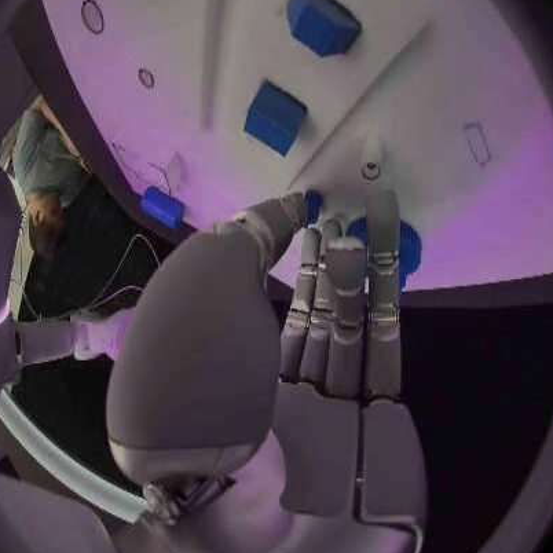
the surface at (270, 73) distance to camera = 6.0 centimetres
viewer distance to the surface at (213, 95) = 8.3 centimetres
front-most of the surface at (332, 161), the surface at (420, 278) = The surface at (332, 161)
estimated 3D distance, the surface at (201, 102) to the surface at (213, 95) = 0.8 centimetres
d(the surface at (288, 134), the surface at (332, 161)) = 4.1 centimetres
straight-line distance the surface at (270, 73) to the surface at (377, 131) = 5.2 centimetres
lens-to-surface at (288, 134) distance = 6.5 centimetres
